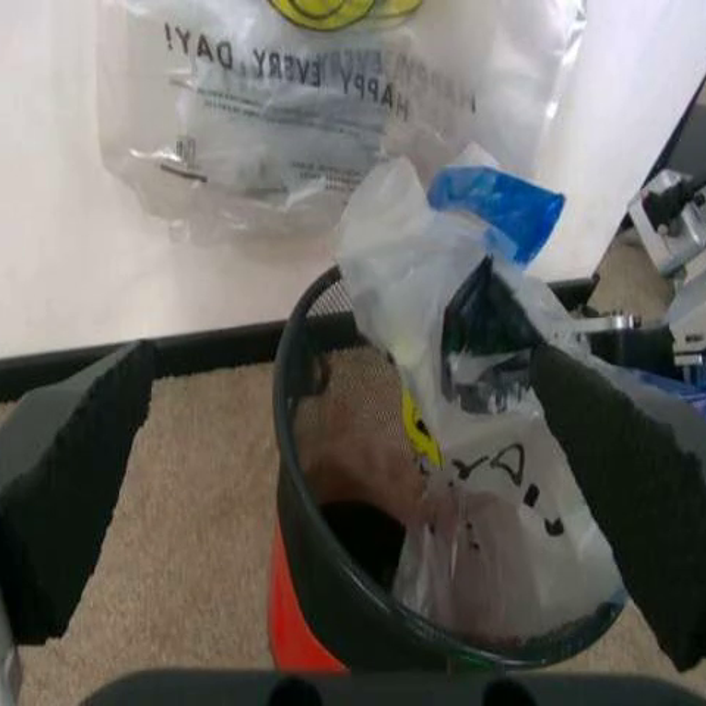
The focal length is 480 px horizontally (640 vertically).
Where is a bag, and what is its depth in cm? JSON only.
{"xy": [247, 111], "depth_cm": 37.8}
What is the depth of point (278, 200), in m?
0.424
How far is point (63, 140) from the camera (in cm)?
41.3
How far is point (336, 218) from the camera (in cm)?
45.6
